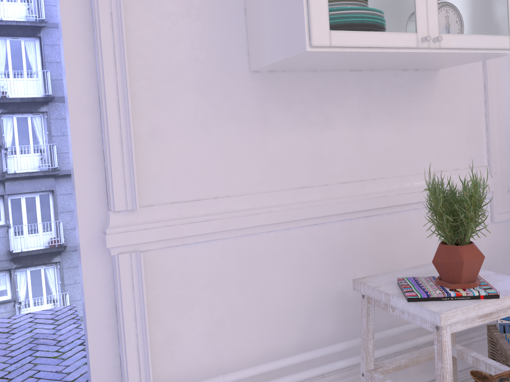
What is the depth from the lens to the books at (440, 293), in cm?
150.5
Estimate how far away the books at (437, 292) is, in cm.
150.5
